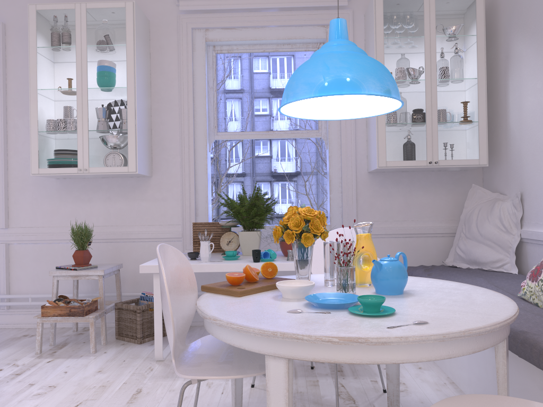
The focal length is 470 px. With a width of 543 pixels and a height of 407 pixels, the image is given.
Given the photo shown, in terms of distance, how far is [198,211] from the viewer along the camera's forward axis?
3.96 meters

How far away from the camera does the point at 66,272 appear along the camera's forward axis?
3365 millimetres

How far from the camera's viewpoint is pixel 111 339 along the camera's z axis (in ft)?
11.4

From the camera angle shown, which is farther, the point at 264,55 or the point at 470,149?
the point at 264,55

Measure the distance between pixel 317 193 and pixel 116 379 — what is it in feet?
16.3

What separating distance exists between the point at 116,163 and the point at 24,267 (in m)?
1.32

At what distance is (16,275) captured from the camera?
397cm

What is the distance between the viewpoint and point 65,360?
303 cm

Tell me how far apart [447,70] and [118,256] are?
118 inches

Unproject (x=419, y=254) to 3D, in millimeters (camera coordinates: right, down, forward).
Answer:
(1219, 418, 3882)

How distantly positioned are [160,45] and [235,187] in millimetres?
3520

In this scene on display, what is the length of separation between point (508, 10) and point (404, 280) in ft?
8.65

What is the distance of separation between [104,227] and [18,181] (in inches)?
32.9

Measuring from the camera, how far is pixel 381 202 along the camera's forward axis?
389cm

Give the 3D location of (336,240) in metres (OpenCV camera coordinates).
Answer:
(0.24, 0.14, 1.74)

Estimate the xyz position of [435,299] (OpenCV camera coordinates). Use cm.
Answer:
(58, 34, 167)

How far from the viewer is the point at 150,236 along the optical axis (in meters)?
3.92

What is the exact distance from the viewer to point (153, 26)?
12.9 feet

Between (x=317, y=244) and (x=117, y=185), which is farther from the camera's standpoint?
(x=117, y=185)

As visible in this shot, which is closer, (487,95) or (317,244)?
(317,244)

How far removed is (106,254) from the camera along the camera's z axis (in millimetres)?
3946

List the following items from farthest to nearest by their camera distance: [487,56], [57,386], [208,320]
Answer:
[487,56], [57,386], [208,320]

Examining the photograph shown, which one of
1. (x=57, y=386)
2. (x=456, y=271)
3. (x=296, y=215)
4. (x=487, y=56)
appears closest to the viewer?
(x=296, y=215)
